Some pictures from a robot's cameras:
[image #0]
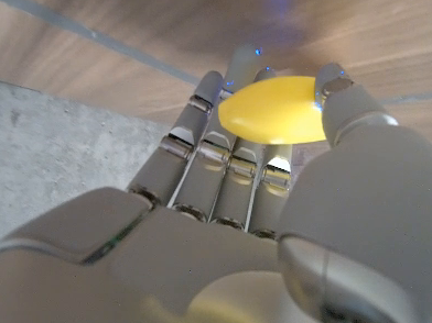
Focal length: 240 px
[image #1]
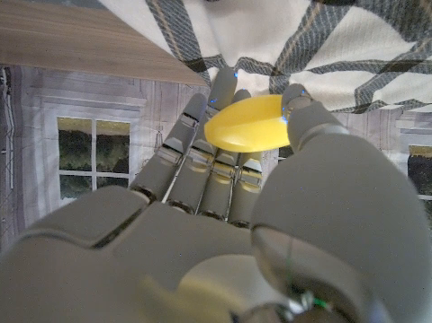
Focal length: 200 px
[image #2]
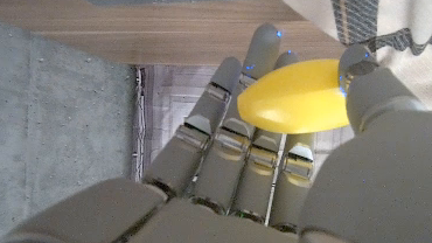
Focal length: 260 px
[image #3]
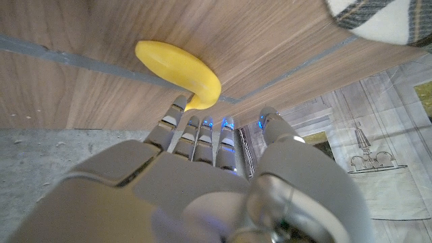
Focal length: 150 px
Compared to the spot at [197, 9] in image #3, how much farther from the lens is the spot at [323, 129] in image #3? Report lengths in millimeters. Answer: The offset in depth of the spot at [323, 129] in image #3 relative to the spot at [197, 9] in image #3 is 336mm.
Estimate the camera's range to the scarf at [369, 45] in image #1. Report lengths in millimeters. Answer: The camera is separated from the scarf at [369, 45] in image #1 by 219mm.
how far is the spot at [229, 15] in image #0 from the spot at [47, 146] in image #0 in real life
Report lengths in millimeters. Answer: Between the spot at [47, 146] in image #0 and the spot at [229, 15] in image #0, the distance is 336mm.
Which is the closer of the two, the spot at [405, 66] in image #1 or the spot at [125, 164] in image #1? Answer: The spot at [405, 66] in image #1 and the spot at [125, 164] in image #1 differ in depth, and the closer of them is the spot at [405, 66] in image #1.
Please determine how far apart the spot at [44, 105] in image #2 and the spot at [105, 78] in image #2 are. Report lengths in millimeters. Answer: A straight line from the spot at [44, 105] in image #2 to the spot at [105, 78] in image #2 would be 138mm long.
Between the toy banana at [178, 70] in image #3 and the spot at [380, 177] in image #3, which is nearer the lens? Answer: Of the spot at [380, 177] in image #3 and the toy banana at [178, 70] in image #3, the lower depth value goes to the toy banana at [178, 70] in image #3.
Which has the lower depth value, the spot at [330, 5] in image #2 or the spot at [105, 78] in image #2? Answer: Measured from the camera, the closer of the spot at [330, 5] in image #2 and the spot at [105, 78] in image #2 is the spot at [330, 5] in image #2.
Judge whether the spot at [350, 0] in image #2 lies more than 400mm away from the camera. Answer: no
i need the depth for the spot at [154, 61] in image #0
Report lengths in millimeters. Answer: The range from the camera to the spot at [154, 61] in image #0 is 213mm.
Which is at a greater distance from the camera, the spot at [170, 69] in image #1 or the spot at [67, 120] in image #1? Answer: As for the spot at [170, 69] in image #1 and the spot at [67, 120] in image #1, the farther away is the spot at [67, 120] in image #1.
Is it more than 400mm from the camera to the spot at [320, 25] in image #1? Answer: no
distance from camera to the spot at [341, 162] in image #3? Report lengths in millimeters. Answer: Along the camera's viewing axis, the spot at [341, 162] in image #3 is 432mm out.
